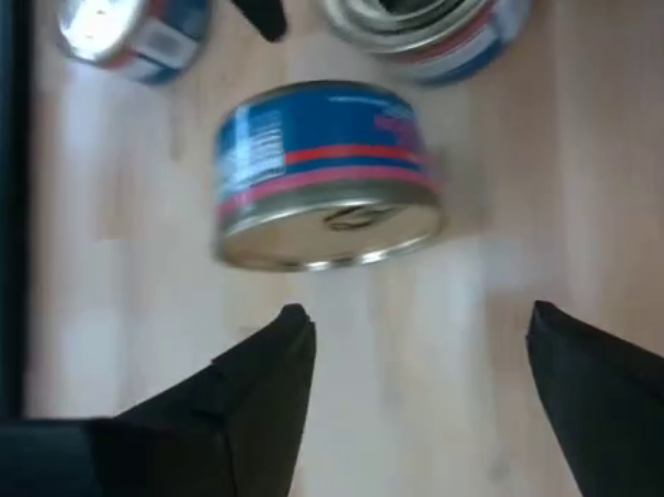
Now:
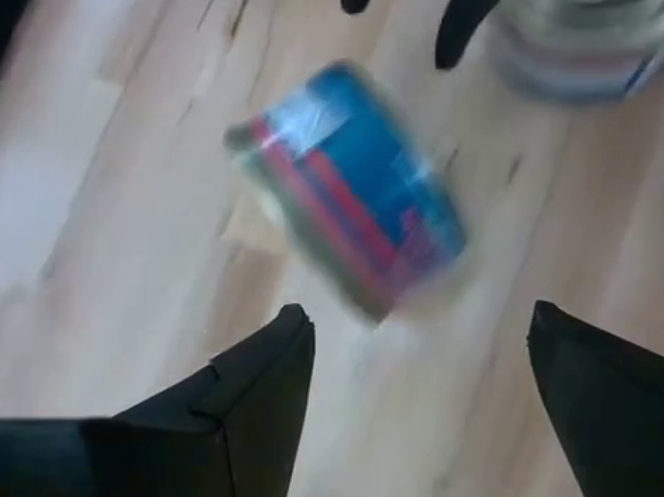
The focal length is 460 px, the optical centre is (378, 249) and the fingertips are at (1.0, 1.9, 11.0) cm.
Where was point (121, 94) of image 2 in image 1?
[118, 243]
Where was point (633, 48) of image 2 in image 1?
[483, 3]
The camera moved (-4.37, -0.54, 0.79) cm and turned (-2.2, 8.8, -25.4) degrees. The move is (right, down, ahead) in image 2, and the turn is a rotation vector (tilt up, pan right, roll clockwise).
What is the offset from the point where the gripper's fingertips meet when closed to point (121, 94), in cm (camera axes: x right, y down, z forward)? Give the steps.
Match in image 1: (118, 243)
Lens distortion: small
Corrected for the turn = (118, 243) rotated by (2.2, -8.8, 25.4) degrees = (52, 84)
Shift in x = 52 − 121 = -69 px
Pixels from centre = 52 − 378 = -326 px
Depth = (focal length × move right − pixels from centre × move ahead) / shift = (460 × (-4.37) − (-326) × 0.79) / (-69) = (-2010.2 − (-257.54)) / (-69) = -1752.66 / (-69) = 25.4 cm
Right of the camera ≈ -14.4 cm
Down from the camera ≈ -8.7 cm
From the fingertips = (right, down, depth) − fingertips = (-14.4, -8.7, 25.4) − (1.0, 1.9, 11.0) = (-15.4, -10.6, 14.4) cm
Between the fingers? no
